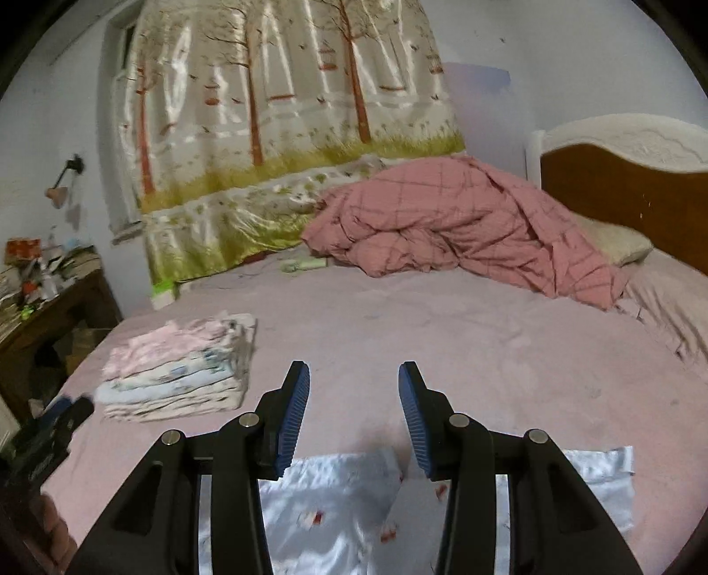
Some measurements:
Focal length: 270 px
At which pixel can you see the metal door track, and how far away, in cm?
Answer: There isn't a metal door track in this view.
Give a pixel on the crumpled pink quilt, and its distance along the optical axis in cm.
Answer: column 451, row 221, 70.7 centimeters
What's the distance between point column 479, row 381 and point column 213, row 378? Measure in cm. Reply in plain English.
Answer: The actual distance between point column 479, row 381 and point column 213, row 378 is close to 42.2 centimeters.
